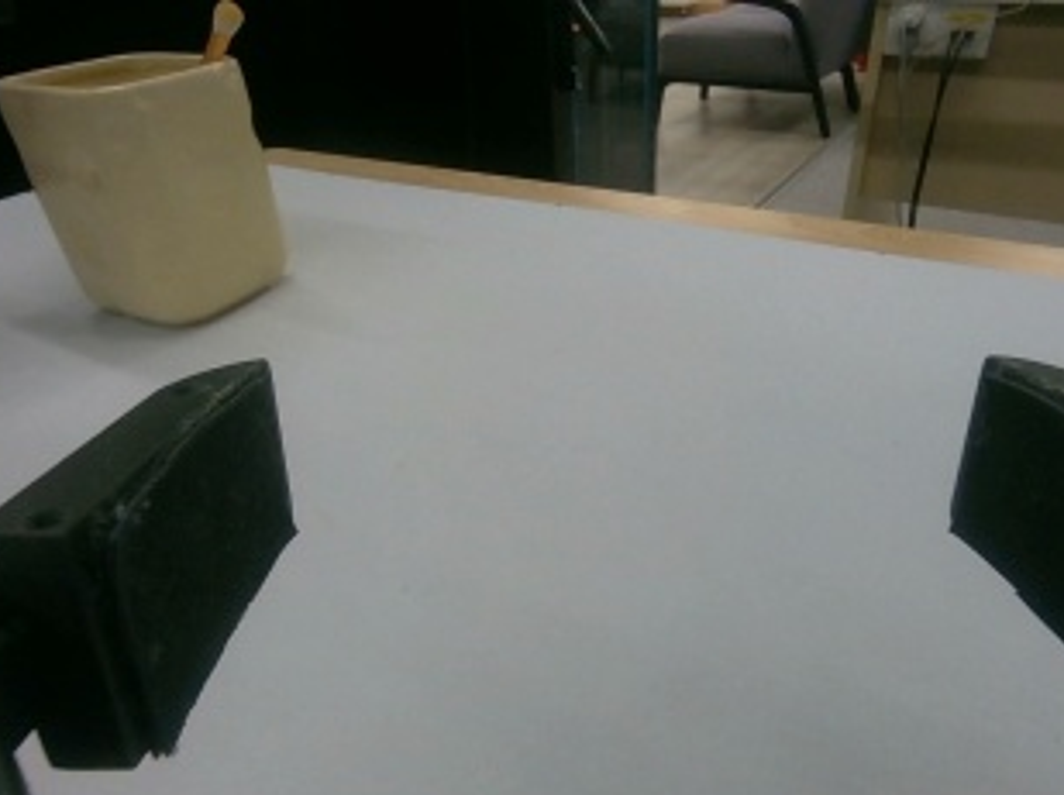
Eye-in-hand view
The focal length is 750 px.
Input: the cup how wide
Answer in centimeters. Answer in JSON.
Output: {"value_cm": 10.1}
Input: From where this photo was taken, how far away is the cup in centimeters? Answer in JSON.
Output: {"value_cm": 30.9}
